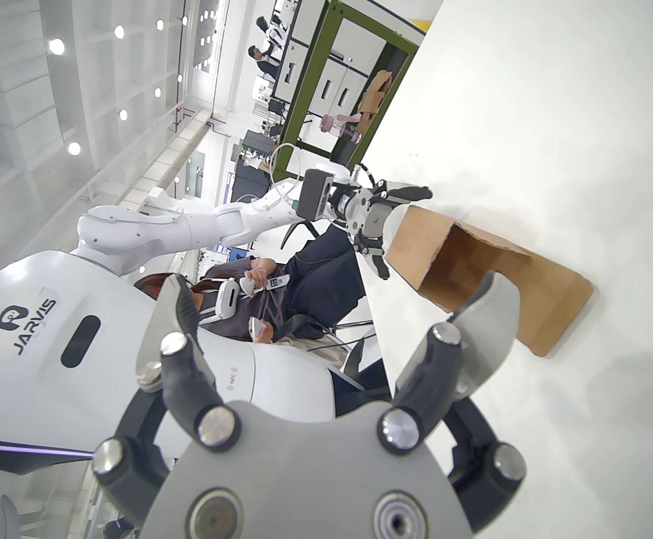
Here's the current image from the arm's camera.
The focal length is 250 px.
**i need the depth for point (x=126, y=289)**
38.3 cm.

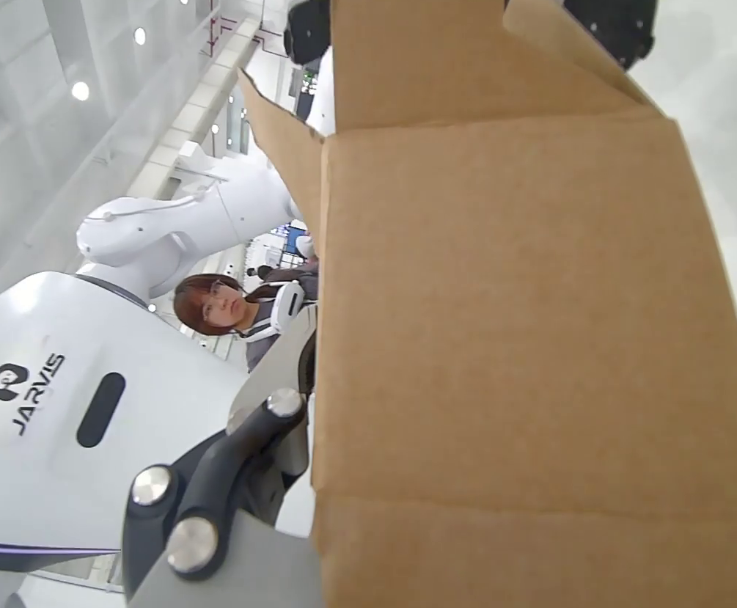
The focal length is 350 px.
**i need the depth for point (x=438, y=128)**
7.3 cm.

